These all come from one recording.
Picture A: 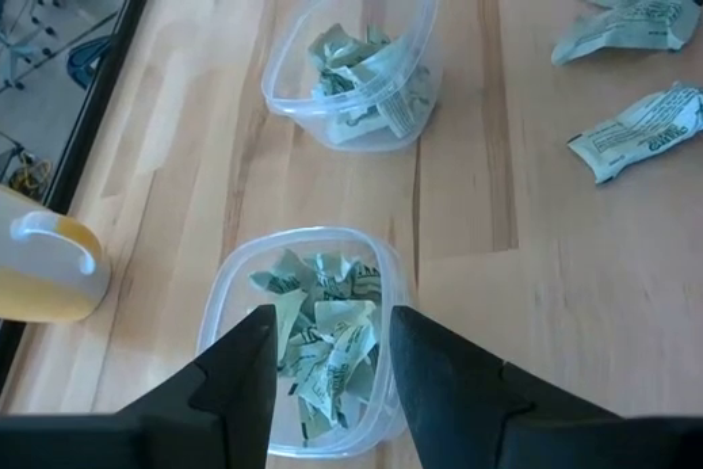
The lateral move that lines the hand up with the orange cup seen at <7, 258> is 19.2 cm to the left.
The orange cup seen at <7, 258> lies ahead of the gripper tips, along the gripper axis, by 15.8 cm.
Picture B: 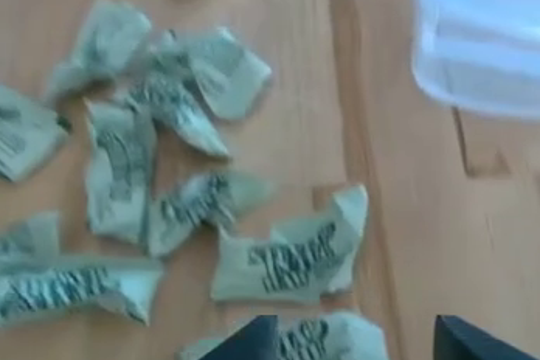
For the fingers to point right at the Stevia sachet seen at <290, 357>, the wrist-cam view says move down.
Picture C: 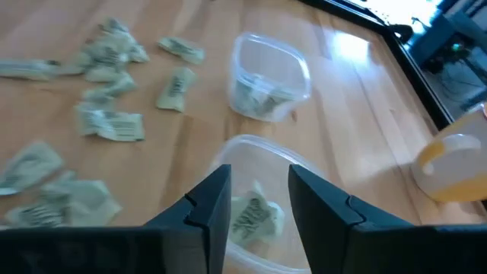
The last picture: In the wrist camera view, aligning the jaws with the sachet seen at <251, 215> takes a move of 0.4 cm to the left and 6.8 cm down.
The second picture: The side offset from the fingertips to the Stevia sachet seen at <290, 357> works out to 1.9 cm to the left.
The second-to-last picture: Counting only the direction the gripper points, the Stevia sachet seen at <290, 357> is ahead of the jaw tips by 3.3 cm.
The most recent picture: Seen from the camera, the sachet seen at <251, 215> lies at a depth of 18.9 cm.
